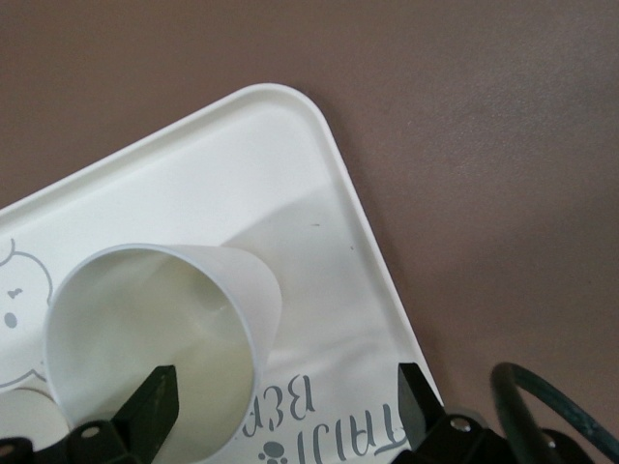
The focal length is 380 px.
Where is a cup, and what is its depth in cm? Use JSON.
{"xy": [140, 306], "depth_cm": 17.0}
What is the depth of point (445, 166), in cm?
18.6
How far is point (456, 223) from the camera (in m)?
0.19
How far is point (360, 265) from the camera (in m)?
0.19
